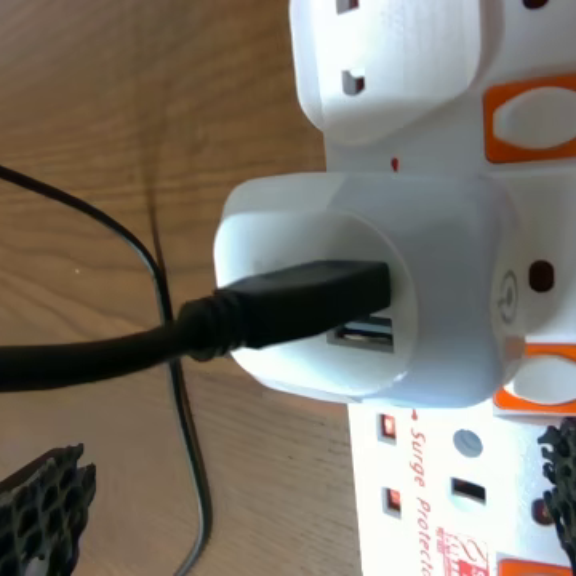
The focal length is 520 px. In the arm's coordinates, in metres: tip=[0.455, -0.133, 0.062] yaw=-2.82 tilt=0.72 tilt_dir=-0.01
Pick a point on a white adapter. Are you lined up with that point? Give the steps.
White adapter: pixel (426, 354)
Where the gripper would land if lowered vertically: (459, 363)
Error right in the image: about 0.017 m (measured in the arm's xy plane; from this camera angle, the point appears left of the landing spot)
Error up in the image: about 0.024 m
Image right, in the arm's axes = (cos(yaw), sin(yaw)) = (cos(-2.82), sin(-2.82)) = (-0.949, -0.316)
Image up, in the arm's axes = (-sin(yaw), cos(yaw)) = (0.316, -0.949)
Move = error right * image right + error up * image up = 0.017 * (-0.949, -0.316) + 0.024 * (0.316, -0.949) = (-0.009, -0.028) m
New position = tip + move = (0.455, -0.133) + (-0.009, -0.028) = (0.446, -0.161) m
Length of the move = sqrt((-0.009)^2 + (-0.028)^2) = 0.029 m
Lined up (within 0.02 m)? 0.029 >= 0.02, so no
